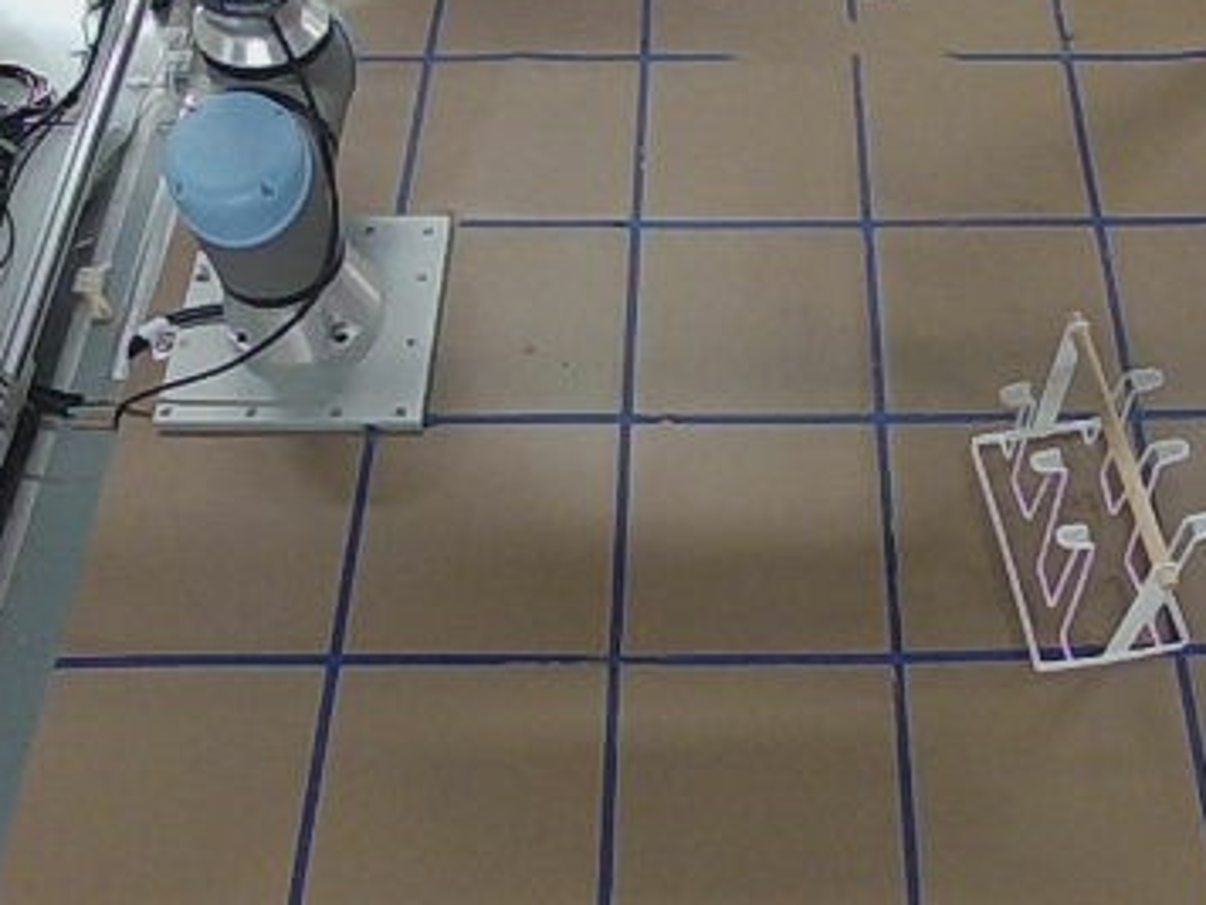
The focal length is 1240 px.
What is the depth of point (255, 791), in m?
1.01
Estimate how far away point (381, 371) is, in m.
1.20
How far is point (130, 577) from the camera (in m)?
1.10
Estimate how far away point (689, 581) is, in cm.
109.8
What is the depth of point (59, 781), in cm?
101.4
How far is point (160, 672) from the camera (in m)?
1.06
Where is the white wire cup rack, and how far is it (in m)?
(1072, 476), 1.146 m
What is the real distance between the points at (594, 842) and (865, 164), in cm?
76.2
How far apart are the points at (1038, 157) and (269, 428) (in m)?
0.84
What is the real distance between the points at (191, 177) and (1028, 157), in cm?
83.1
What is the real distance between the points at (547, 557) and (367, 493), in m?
0.18
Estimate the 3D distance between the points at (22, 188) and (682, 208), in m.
1.51
